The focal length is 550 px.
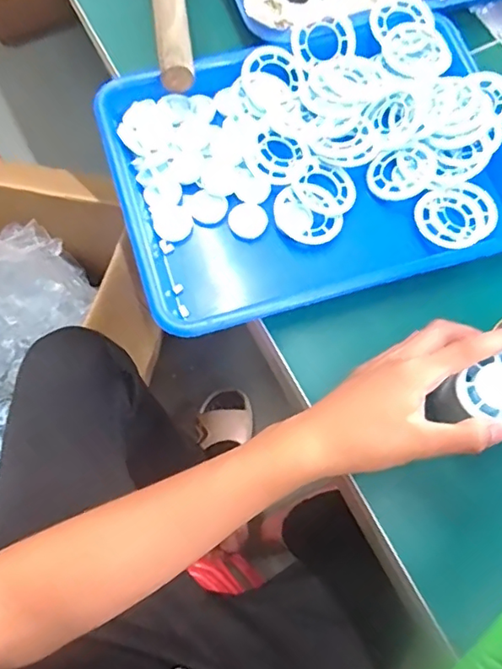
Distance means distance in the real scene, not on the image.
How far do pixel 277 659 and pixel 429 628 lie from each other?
0.20m

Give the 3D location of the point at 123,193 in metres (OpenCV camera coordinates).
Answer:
(-0.104, -0.113, 0.462)

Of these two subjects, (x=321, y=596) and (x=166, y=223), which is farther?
(x=321, y=596)

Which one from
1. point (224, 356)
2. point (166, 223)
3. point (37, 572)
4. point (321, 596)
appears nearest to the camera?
point (37, 572)

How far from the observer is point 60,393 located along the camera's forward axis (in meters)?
0.67

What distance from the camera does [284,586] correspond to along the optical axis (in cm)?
55.9

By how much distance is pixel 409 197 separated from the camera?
47.8 cm

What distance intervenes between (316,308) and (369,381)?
0.307 ft

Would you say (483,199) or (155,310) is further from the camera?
(483,199)

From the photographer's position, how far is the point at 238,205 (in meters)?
0.47

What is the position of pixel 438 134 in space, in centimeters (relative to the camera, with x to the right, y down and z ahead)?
(15.8, -16.6, 48.1)

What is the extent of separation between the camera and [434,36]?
1.720 feet

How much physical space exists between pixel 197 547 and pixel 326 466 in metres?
0.10

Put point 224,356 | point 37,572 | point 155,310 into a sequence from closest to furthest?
point 37,572 < point 155,310 < point 224,356

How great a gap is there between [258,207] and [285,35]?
16.8 centimetres

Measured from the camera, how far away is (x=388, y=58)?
0.52 m

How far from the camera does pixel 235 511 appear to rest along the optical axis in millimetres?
365

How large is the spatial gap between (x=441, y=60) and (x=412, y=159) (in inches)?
4.16

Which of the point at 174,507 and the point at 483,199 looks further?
the point at 483,199

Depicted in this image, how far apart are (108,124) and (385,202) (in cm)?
24.1

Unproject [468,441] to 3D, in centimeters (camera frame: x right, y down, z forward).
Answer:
(13.8, 6.9, 34.6)

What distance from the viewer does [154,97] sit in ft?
1.68

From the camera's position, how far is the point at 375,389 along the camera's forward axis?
36.4 centimetres
